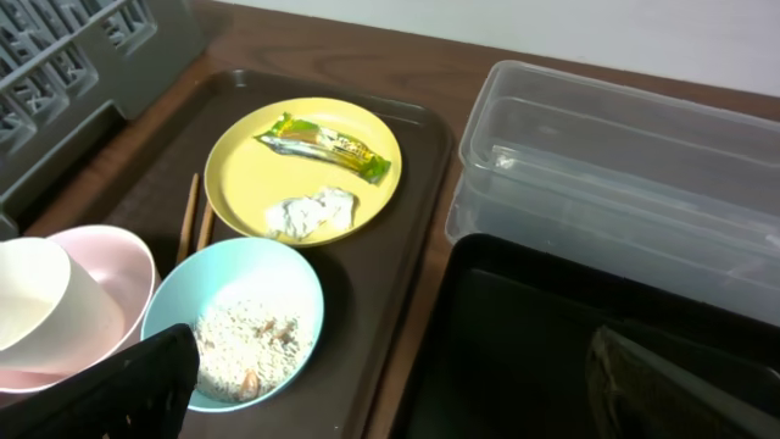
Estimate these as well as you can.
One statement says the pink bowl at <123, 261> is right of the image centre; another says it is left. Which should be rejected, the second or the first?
the first

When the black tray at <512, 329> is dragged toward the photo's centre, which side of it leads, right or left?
left

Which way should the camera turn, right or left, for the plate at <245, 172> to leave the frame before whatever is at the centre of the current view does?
right

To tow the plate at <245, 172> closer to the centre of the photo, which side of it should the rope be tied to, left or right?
right

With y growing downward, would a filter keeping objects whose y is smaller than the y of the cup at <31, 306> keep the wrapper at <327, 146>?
yes

